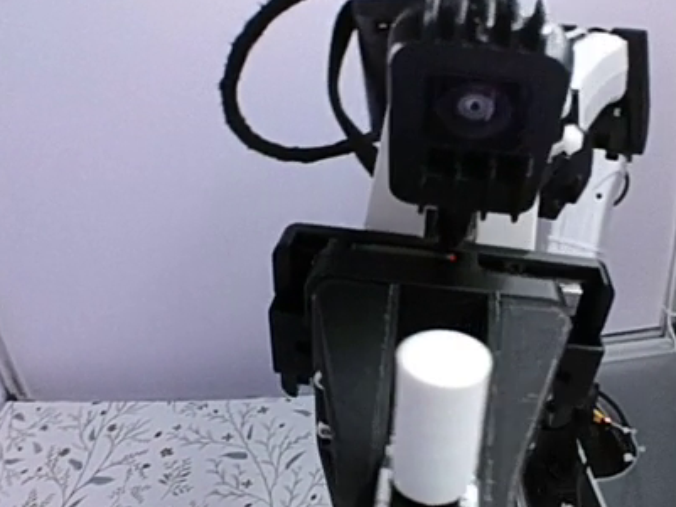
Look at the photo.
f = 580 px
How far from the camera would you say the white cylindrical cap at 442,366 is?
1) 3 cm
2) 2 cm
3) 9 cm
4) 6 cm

3) 9 cm

